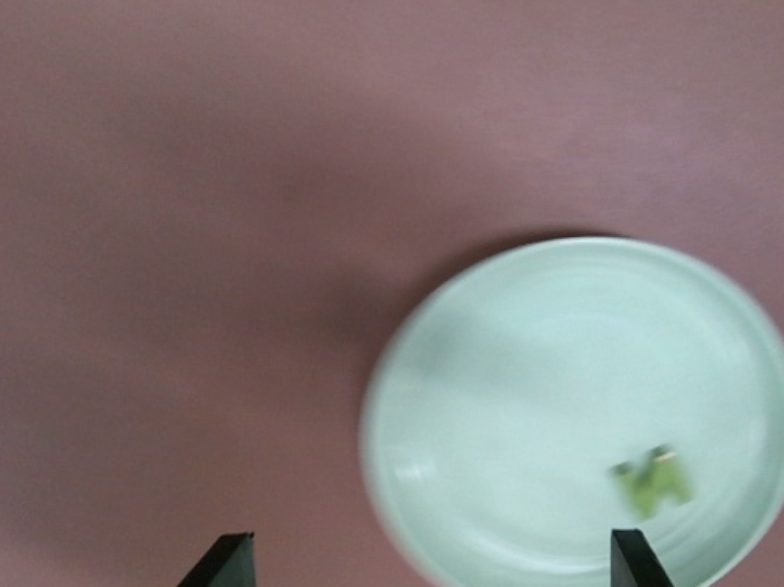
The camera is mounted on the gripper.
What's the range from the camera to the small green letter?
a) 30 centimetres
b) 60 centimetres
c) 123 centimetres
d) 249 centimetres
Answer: a
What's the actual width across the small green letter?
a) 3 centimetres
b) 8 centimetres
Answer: a
